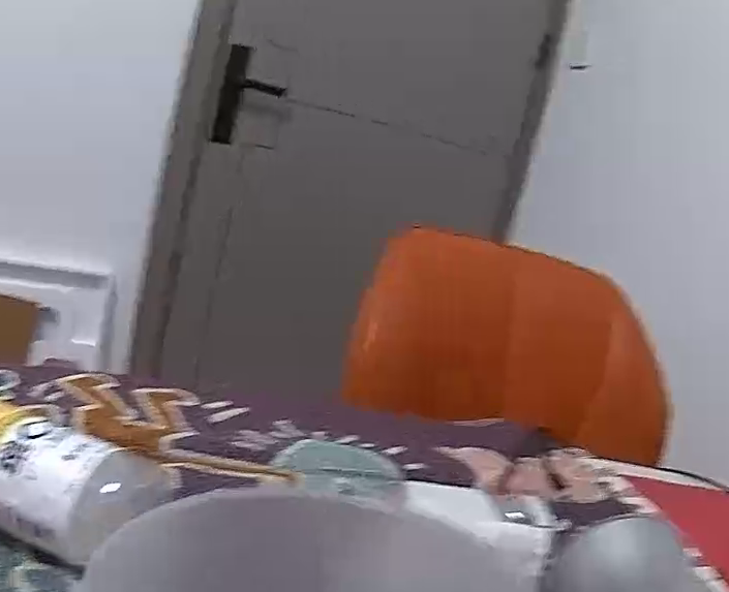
**Question:** If I'm looking through this camera, how far away is the spot at pixel (57, 400)? Report lengths in m. No need to be exact. Reply in plain English.
**Answer:** Looking through the camera, the spot at pixel (57, 400) is about 0.50 m away.

**Question:** Relative to the camera, is the spot at pixel (486, 19) farther off than the spot at pixel (101, 463)? Return a boolean.
**Answer:** True

**Question:** how much deeper in the frame is the spot at pixel (595, 244) than the spot at pixel (564, 500)
Report lengths in m. No need to be exact. Reply in plain English.
**Answer:** Compared with the spot at pixel (564, 500), the spot at pixel (595, 244) is farther from the lens by 1.01 m.

**Question:** Next, the distance between the spot at pixel (57, 400) and the spot at pixel (486, 19). Report lengths in m. No need to be exact. Reply in plain English.
**Answer:** The straight-line distance between the spot at pixel (57, 400) and the spot at pixel (486, 19) is 1.55 m.

**Question:** What is the distance between the spot at pixel (595, 244) and the spot at pixel (101, 463), measured point to point? Report lengths in m. No need to be exact. Reply in plain English.
**Answer:** The spot at pixel (101, 463) lies at a distance from the spot at pixel (595, 244) of about 1.40 m.

**Question:** So how far away from us is the spot at pixel (495, 446) in this picture? Report lengths in m. No need to be exact. Reply in plain English.
**Answer:** Seen from the camera, the spot at pixel (495, 446) lies at a depth of 0.64 m.

**Question:** Depth to the spot at pixel (4, 252), please. Report lengths in m. No need to be exact. Reply in plain English.
**Answer:** The depth of the spot at pixel (4, 252) is 1.57 m.

